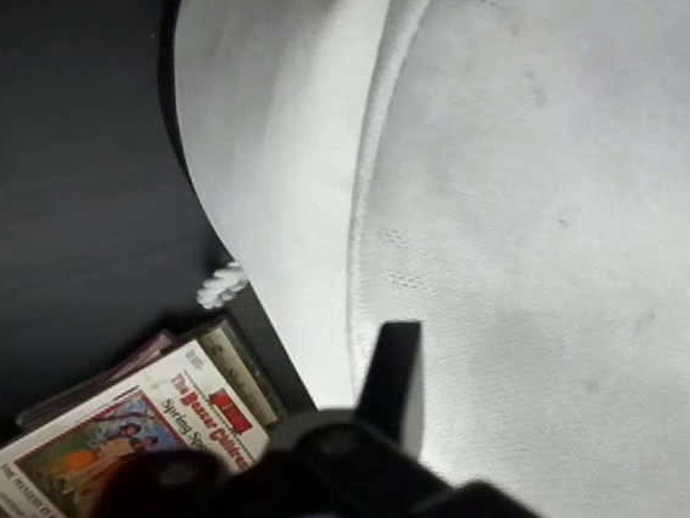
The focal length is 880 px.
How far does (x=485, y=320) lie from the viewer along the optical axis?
0.243m

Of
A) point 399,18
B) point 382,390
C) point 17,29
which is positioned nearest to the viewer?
point 382,390

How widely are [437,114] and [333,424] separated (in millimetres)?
122

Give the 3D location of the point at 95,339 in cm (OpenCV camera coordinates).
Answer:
(-18.9, 6.3, 72.5)

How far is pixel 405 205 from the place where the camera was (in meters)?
0.228

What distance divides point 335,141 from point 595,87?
72 mm

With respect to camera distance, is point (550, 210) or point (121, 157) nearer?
point (550, 210)

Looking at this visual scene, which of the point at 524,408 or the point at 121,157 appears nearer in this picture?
the point at 524,408

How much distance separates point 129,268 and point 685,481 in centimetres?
50.5

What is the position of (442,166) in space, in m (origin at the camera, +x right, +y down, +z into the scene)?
(0.025, -0.024, 0.226)

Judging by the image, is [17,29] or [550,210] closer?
[550,210]

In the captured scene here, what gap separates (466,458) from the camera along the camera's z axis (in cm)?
25.6

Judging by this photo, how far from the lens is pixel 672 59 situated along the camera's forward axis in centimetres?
23.2

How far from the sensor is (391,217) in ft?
0.750

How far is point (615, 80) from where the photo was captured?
0.230 m

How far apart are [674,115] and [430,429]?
0.112m

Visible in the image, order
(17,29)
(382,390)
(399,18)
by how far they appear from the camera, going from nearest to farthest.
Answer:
1. (382,390)
2. (399,18)
3. (17,29)

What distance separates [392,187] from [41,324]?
21.56 inches

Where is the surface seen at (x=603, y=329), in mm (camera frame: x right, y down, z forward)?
(78, 21, 258)

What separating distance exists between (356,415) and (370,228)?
0.362ft

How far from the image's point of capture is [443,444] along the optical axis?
0.826 feet

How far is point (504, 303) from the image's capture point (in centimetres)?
24.4

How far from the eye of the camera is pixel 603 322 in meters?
0.257
